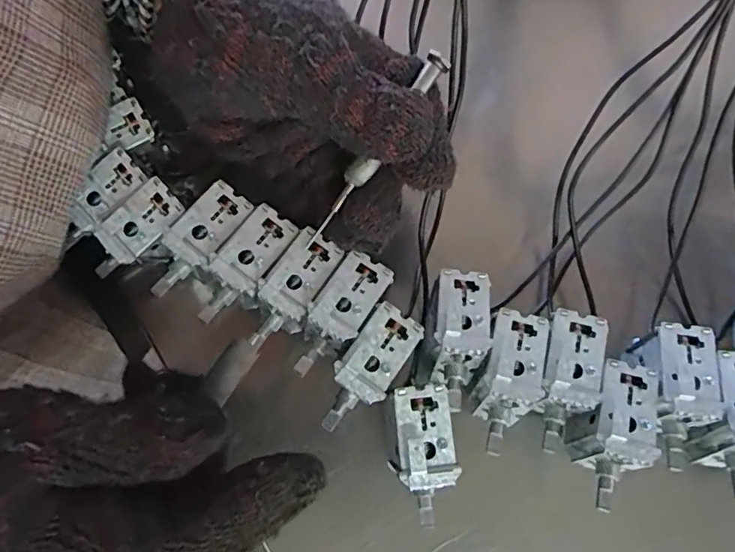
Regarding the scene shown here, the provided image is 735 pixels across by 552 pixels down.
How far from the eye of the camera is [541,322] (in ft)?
0.744

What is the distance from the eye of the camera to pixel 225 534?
17.6cm

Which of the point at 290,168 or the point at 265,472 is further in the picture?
the point at 290,168

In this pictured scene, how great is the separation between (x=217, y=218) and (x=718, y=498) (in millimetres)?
1111

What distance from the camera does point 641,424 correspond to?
0.696 ft

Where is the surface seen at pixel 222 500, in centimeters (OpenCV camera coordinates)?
(-4.8, 7.4, 17.9)

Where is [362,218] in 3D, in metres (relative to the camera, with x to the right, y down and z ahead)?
(-0.002, -0.023, 0.221)

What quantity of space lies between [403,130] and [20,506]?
0.177 meters

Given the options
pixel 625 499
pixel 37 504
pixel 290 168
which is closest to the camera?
pixel 37 504

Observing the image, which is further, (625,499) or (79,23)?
(625,499)

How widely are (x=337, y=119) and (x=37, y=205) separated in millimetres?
124

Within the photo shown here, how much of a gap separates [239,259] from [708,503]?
1.103 m

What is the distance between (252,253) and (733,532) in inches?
43.76

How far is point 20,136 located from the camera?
0.210m

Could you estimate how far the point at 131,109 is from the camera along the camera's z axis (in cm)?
25.9

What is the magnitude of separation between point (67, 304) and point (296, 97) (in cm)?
21.0

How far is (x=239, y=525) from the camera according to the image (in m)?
0.178

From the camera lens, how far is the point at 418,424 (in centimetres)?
21.3

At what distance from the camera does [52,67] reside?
21.2 cm

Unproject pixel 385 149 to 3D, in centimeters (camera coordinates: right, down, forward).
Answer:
(0.7, -4.9, 21.0)

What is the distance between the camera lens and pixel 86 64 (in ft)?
0.739

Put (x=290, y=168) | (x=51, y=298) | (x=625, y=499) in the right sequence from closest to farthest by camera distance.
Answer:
(x=290, y=168) → (x=51, y=298) → (x=625, y=499)
